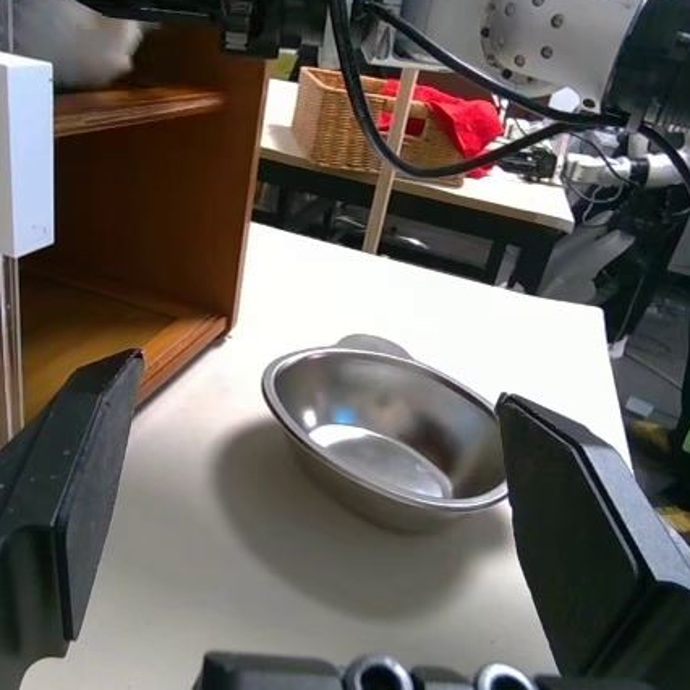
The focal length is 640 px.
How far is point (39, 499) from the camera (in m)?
0.07
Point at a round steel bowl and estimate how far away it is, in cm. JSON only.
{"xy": [400, 441], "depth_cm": 40.5}
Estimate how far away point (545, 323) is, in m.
0.66
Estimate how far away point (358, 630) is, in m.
0.28
